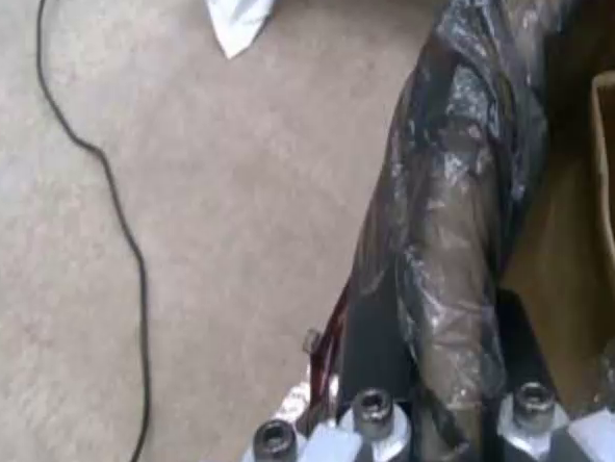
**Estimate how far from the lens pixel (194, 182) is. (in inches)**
I'd say 28.4in.

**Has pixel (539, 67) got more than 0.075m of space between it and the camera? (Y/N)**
Y

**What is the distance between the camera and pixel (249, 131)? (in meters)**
I'd say 0.751m.

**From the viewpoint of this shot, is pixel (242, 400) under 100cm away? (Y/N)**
Y

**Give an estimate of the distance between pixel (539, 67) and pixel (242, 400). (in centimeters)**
Close to 47.2cm.

